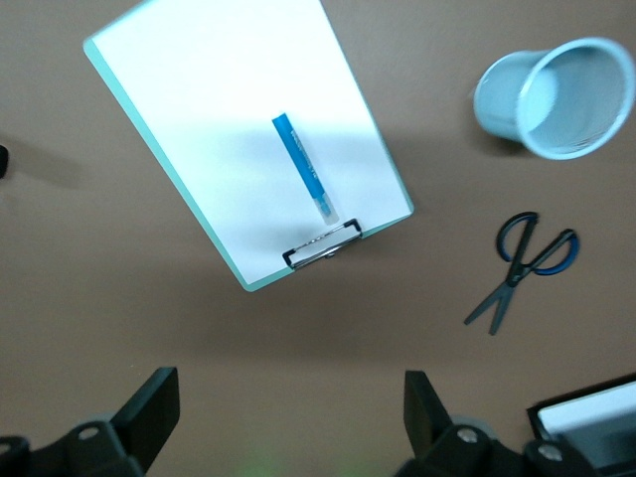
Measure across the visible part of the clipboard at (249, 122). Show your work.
True span ≈ 22.1 cm
Edges: (163, 167), (350, 70)
Span in the image = √((350 - 163)² + (167 - 70)²) = 211 px
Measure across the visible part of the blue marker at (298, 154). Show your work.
True span ≈ 12.9 cm
Edges: (278, 116), (334, 223)
Span in the image = √((334 - 278)² + (223 - 116)²) = 121 px
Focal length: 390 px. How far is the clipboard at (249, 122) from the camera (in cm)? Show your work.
Distance = focal length × true span / span in the image = 390 × 22.1 / 211 = 40.8 cm
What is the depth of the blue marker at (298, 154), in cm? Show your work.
Distance = focal length × true span / span in the image = 390 × 12.9 / 121 = 41.6 cm
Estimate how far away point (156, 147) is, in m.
0.41
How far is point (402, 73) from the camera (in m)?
0.38
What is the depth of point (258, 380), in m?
0.52
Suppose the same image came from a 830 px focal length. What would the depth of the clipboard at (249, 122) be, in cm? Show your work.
Distance = focal length × true span / span in the image = 830 × 22.1 / 211 = 86.9 cm
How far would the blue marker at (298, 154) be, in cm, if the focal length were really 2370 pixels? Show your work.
Distance = focal length × true span / span in the image = 2370 × 12.9 / 121 = 252.7 cm
